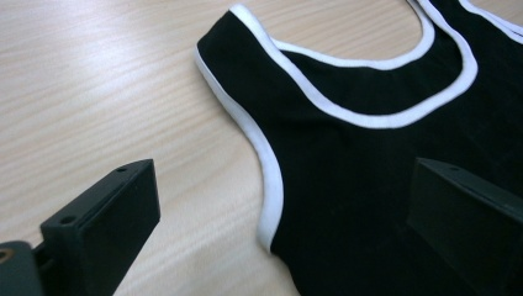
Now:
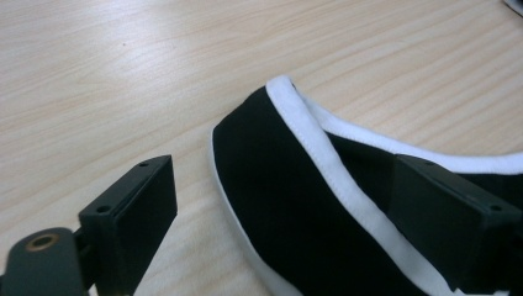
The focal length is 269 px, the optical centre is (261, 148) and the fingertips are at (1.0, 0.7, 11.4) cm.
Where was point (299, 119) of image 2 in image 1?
[260, 33]
